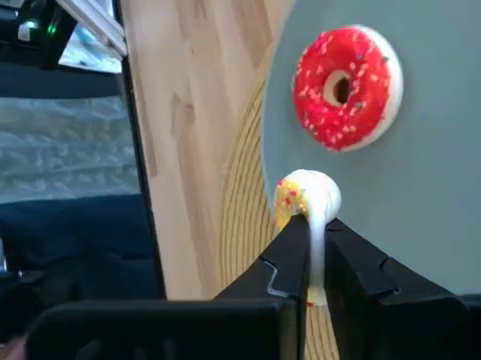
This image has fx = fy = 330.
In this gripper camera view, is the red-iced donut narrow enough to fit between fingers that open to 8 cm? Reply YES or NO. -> YES
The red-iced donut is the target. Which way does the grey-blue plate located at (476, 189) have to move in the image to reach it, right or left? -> left
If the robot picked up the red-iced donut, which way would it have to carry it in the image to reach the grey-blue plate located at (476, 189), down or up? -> down
